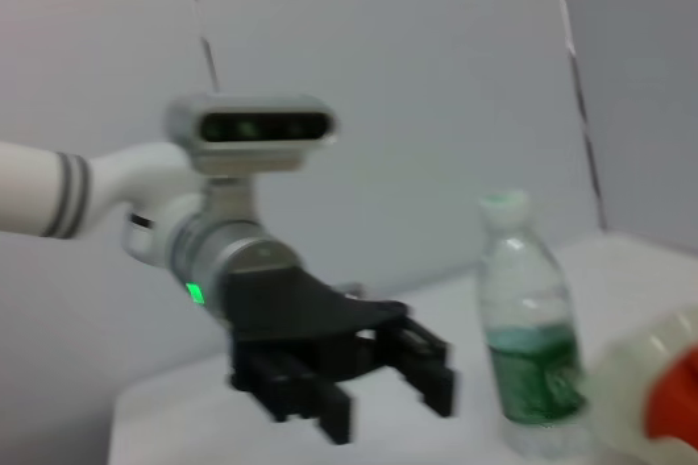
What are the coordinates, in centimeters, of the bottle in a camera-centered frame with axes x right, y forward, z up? (10.0, 50.2, -5.1)
